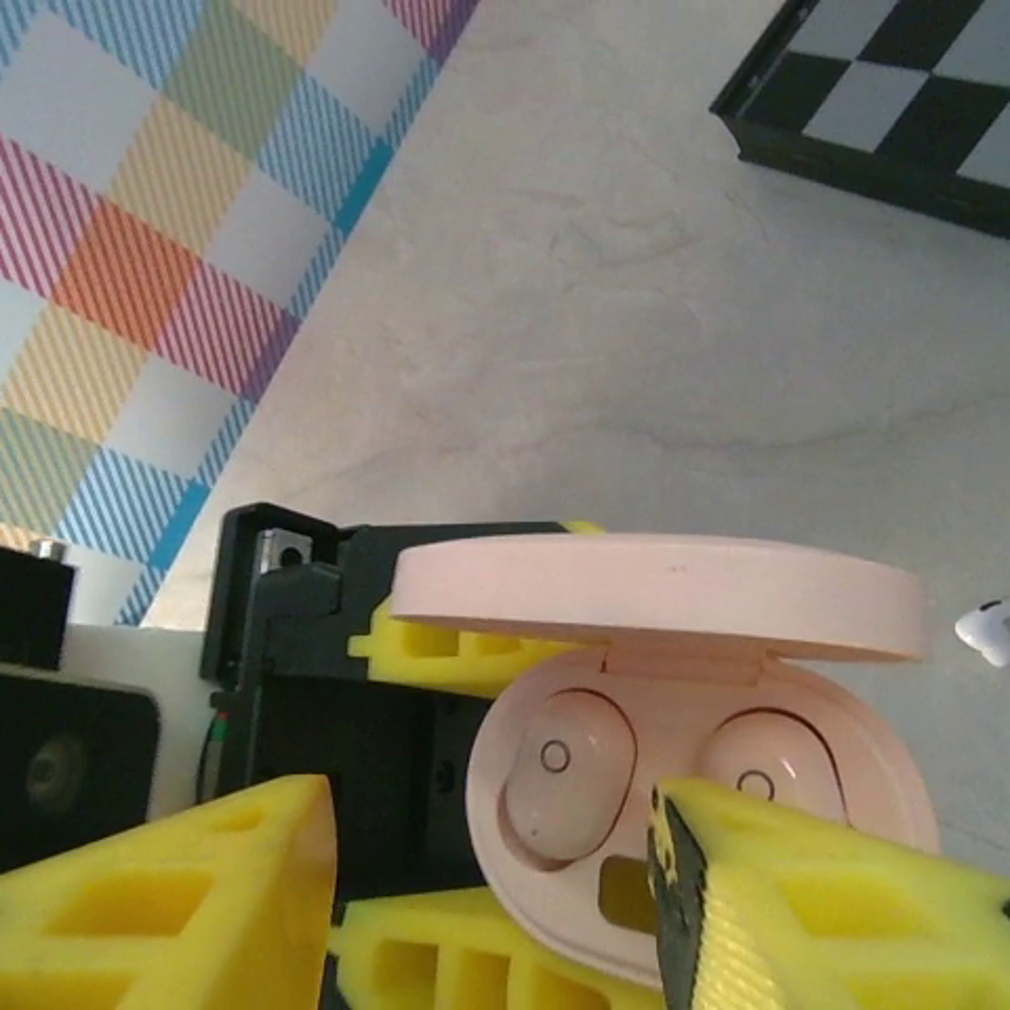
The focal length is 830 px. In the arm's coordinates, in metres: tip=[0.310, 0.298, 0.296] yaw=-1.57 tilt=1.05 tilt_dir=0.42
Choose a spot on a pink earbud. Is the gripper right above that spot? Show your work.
Pink earbud: at (564, 790)
Spot straight below the gripper: (575, 830)
Error right in the image ≈ -0.001 m
Error up in the image ≈ 0.005 m
Image right, in the arm's axes = (cos(yaw), sin(yaw)) = (cos(-1.57), sin(-1.57)) = (0.001, -1.000)
Image up, in the arm's axes = (-sin(yaw), cos(yaw)) = (1.000, 0.001)
Move = error right × image right + error up × image up = -0.001 × (0.001, -1.000) + 0.005 × (1.000, 0.001) = (0.005, 0.001) m
Goal = tip + move = (0.310, 0.298) + (0.005, 0.001) = (0.315, 0.299) m
Length of the move = √(0.005² + 0.001²) = 0.005 m
Lined up (within 0.02 m)? 0.005 < 0.02, so yes
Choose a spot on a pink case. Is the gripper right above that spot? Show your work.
Pink case: at (687, 689)
Spot straight below the gripper: (575, 830)
Error right in the image ≈ 0.017 m
Error up in the image ≈ 0.017 m
Image right, in the arm's axes = (cos(yaw), sin(yaw)) = (cos(-1.57), sin(-1.57)) = (0.001, -1.000)
Image up, in the arm's axes = (-sin(yaw), cos(yaw)) = (1.000, 0.001)
Move = error right × image right + error up × image up = 0.017 × (0.001, -1.000) + 0.017 × (1.000, 0.001) = (0.017, -0.017) m
Goal = tip + move = (0.310, 0.298) + (0.017, -0.017) = (0.327, 0.281) m
Length of the move = √(0.017² + (-0.017)²) = 0.024 m
Lined up (within 0.02 m)? 0.024 ≥ 0.02, so no
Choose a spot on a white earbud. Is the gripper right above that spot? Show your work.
White earbud: at (981, 630)
Spot straight below the gripper: (575, 830)
Error right in the image ≈ 0.035 m
Error up in the image ≈ 0.082 m
Image right, in the arm's axes = (cos(yaw), sin(yaw)) = (cos(-1.57), sin(-1.57)) = (0.001, -1.000)
Image up, in the arm's axes = (-sin(yaw), cos(yaw)) = (1.000, 0.001)
Move = error right × image right + error up × image up = 0.035 × (0.001, -1.000) + 0.082 × (1.000, 0.001) = (0.082, -0.035) m
Goal = tip + move = (0.310, 0.298) + (0.082, -0.035) = (0.392, 0.263) m
Length of the move = √(0.082² + (-0.035)²) = 0.089 m
Lined up (within 0.02 m)? 0.089 ≥ 0.02, so no
